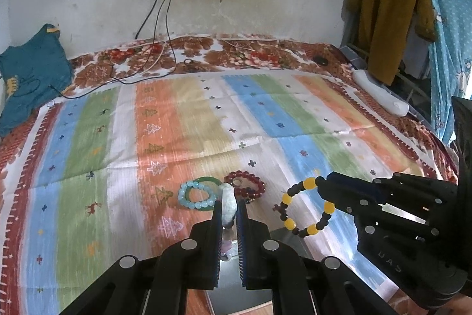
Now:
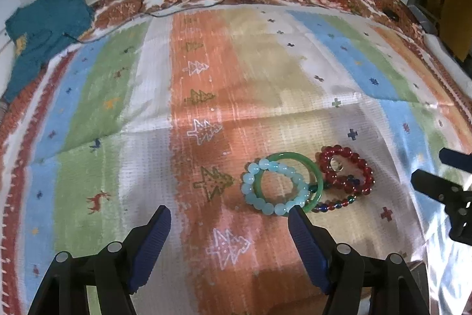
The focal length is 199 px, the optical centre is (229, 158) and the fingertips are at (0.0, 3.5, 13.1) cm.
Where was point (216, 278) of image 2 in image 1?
[164, 243]
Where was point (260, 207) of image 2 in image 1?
[188, 206]
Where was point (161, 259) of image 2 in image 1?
[133, 235]
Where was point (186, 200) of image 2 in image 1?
[147, 204]
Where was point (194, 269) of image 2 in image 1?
[151, 237]
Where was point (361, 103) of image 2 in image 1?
[262, 143]
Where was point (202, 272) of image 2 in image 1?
[156, 238]
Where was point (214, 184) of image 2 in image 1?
[162, 196]
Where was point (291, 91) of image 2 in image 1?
[211, 141]
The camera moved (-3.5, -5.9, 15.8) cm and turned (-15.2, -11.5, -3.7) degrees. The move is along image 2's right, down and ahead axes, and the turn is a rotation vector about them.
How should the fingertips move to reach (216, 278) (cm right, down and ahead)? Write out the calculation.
Match in image 1: (164, 243)
Lens distortion: large, but it mostly cancels out here
With the camera's turn undone = (164, 243) rotated by (15.2, 11.5, 3.7) degrees = (206, 181)
Parallax in y = 181 - 278 = -97 px
Pixels from centre = 181 - 158 = 23 px
Depth = (focal length · move down - pixels from centre · move ahead) / parallax = (199 · (-5.9) - 23 · 15.8) / (-97) = (-1174.1 - 363.4) / (-97) = -1537.5 / (-97) = 15.9 cm
Right of the camera ≈ -1.1 cm
Down from the camera ≈ 11.1 cm
Offset = (right, down, depth) - fingertips = (-1.1, 11.1, 15.9) - (0.0, 3.5, 13.1) = (-1.1, 7.6, 2.8) cm
Would the fingertips close on that exact spot? no
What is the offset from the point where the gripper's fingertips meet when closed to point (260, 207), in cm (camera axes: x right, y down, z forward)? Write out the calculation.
Match in image 1: (188, 206)
Lens distortion: small
With the camera's turn undone = (188, 206) rotated by (15.2, 11.5, 3.7) degrees = (228, 150)
Parallax in y = 150 - 207 = -57 px
Pixels from centre = 150 - 158 = -8 px
Depth = (focal length · move down - pixels from centre · move ahead) / parallax = (199 · (-5.9) - (-8) · 15.8) / (-57) = (-1174.1 - (-126.4)) / (-57) = -1047.7 / (-57) = 18.4 cm
Right of the camera ≈ 3.0 cm
Down from the camera ≈ 4.7 cm
Offset = (right, down, depth) - fingertips = (3.0, 4.7, 18.4) - (0.0, 3.5, 13.1) = (3.0, 1.2, 5.3) cm
Would the fingertips close on that exact spot? no
